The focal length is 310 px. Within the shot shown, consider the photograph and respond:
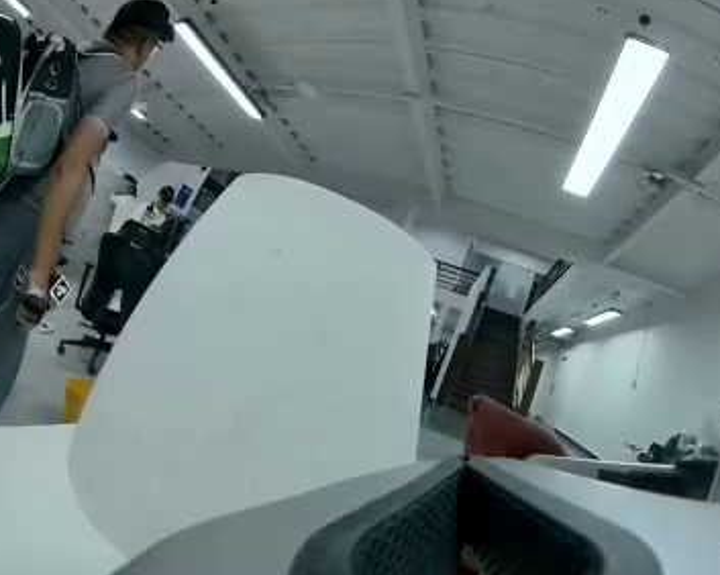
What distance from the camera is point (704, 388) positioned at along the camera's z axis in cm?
155.2

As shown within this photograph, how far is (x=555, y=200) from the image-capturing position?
252.5cm

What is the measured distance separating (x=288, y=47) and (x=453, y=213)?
91.79 inches

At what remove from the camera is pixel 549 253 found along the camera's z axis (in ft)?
9.711

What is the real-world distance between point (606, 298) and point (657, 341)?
3.817 ft

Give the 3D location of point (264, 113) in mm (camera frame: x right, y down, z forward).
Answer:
(-986, -1653, 2883)

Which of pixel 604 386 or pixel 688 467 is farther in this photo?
pixel 604 386

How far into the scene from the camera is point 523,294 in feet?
16.587

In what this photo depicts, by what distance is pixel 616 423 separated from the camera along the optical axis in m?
2.813

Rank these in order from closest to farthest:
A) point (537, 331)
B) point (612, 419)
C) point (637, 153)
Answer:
point (637, 153) < point (612, 419) < point (537, 331)

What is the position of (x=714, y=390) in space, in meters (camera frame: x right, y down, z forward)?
(2.975, 0.885, 1.416)

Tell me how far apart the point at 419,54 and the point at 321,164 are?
2.588 m

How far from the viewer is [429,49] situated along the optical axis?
5.897ft

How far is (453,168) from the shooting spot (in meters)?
2.961

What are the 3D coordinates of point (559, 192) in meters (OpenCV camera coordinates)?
(1.786, -0.934, 2.392)

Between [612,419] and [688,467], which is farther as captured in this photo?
[612,419]

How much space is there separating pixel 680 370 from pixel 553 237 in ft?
6.761

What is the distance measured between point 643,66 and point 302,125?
11.039 ft

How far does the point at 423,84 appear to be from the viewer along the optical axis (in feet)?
6.503

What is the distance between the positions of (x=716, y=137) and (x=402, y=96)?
83.38 inches

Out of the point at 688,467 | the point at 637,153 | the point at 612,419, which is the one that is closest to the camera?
the point at 688,467

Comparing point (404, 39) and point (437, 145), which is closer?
point (404, 39)

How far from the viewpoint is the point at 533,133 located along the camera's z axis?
197.6cm
